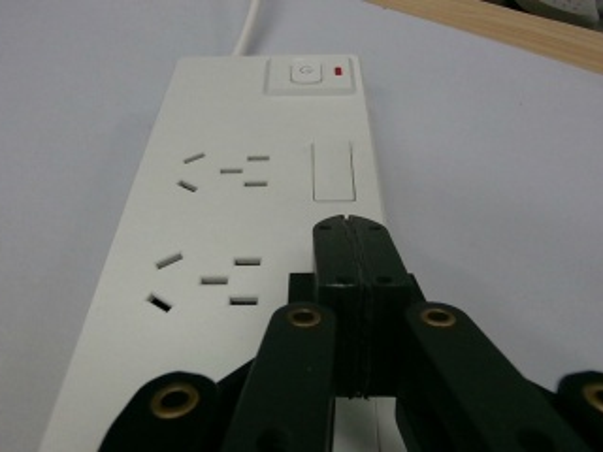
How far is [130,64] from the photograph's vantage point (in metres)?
0.232

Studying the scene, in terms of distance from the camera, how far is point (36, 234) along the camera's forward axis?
0.158 metres

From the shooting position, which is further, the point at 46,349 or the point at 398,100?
the point at 398,100

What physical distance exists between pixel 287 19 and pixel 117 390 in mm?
239

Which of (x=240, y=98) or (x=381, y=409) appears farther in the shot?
(x=240, y=98)

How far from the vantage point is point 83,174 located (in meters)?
0.179

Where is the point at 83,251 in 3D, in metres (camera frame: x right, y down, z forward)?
(-0.080, 0.009, 0.152)

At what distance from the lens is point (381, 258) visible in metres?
0.082

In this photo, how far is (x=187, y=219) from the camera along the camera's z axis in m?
0.130

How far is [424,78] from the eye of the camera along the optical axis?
217 mm

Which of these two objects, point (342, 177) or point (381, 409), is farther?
point (342, 177)

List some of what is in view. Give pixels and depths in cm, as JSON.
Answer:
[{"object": "power strip", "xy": [223, 217], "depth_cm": 12.9}, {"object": "switch", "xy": [308, 74], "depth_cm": 17.3}]

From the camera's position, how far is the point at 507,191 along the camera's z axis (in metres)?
0.165

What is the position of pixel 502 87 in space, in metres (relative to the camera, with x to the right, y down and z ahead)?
(0.104, -0.072, 0.209)

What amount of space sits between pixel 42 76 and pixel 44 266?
13.6 centimetres

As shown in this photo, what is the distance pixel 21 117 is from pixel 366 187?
0.179 m

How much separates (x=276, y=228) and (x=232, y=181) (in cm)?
2.6

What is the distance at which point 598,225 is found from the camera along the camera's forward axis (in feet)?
0.503
